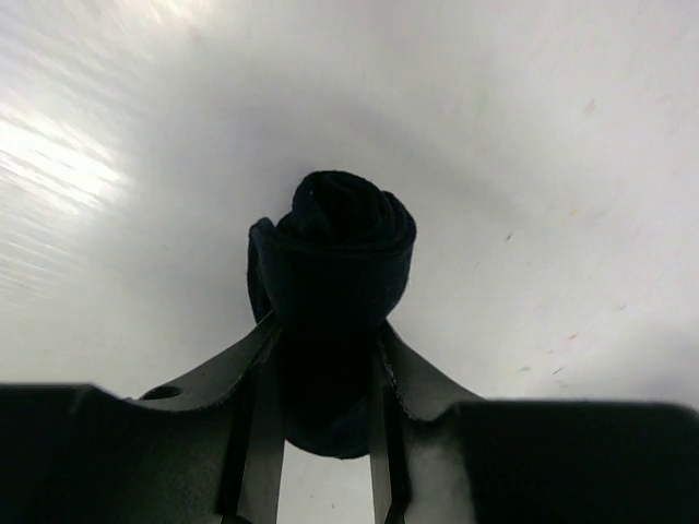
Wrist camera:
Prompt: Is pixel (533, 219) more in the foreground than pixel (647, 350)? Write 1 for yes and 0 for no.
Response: 1

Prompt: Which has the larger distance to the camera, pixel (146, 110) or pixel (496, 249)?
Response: pixel (496, 249)

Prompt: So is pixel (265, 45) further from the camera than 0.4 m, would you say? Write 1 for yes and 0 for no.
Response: 0

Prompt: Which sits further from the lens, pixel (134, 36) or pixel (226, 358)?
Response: pixel (134, 36)

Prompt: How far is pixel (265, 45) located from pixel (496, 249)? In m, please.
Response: 0.153

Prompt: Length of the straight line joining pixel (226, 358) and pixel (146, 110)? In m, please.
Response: 0.110

